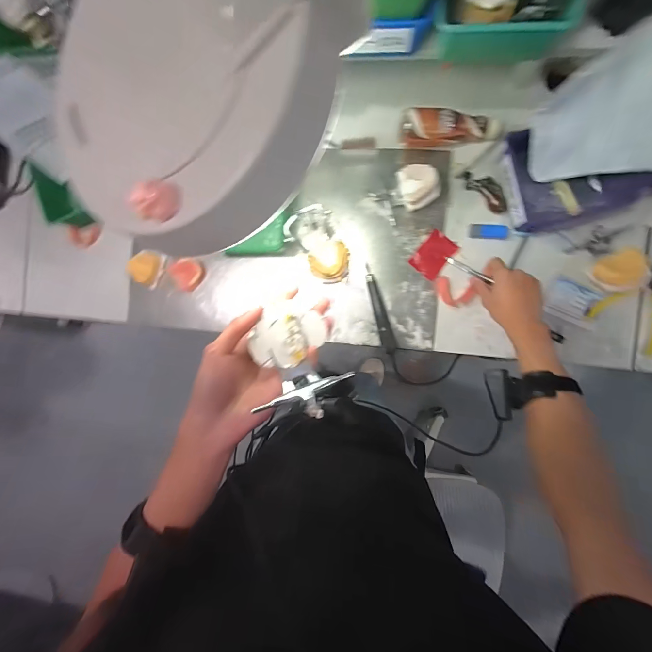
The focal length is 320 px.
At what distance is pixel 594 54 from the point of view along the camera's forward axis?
1.438ft

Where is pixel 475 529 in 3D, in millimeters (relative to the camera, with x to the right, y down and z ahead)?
(401, 547, 847)

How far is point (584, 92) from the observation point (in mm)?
461

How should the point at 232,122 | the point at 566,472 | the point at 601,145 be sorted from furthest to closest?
the point at 601,145 → the point at 566,472 → the point at 232,122

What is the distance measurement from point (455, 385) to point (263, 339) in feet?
4.318

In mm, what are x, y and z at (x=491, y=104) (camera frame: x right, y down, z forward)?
(310, -415, 590)

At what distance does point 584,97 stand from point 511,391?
17.63 inches

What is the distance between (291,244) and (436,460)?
47.63 inches

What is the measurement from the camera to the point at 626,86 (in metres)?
0.434

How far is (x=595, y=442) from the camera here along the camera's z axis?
338mm

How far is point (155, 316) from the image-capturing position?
2.080ft

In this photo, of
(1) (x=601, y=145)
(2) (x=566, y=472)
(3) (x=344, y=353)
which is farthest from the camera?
(3) (x=344, y=353)

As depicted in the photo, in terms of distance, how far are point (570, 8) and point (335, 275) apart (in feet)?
1.441

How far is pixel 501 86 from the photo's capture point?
1.859ft

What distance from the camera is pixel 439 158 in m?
0.574

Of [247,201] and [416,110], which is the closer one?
[247,201]

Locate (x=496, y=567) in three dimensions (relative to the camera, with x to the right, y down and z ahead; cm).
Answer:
(44.0, 62.4, 81.3)

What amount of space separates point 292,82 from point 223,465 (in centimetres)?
30.5

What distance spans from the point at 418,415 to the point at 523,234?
0.944 metres

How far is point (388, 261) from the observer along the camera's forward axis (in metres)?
0.591

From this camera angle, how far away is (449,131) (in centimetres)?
53.4

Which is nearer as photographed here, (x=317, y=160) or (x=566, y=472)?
(x=566, y=472)

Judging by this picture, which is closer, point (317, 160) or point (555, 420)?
point (555, 420)
